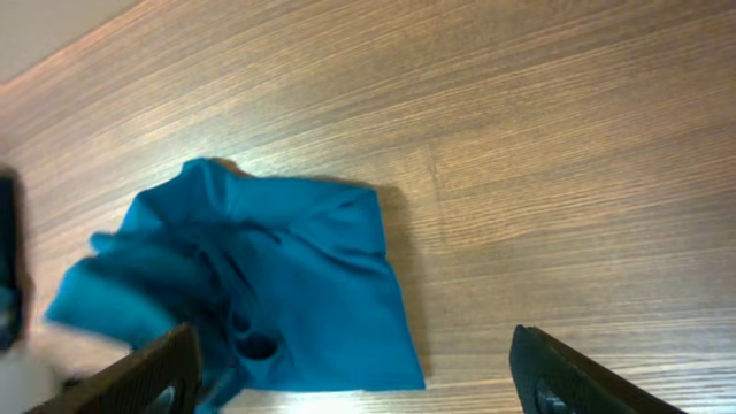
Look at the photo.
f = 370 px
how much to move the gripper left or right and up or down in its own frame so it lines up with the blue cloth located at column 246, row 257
4.6in to the left / 5.0in down.
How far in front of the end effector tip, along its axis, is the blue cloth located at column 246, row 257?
Approximately 9.5in.
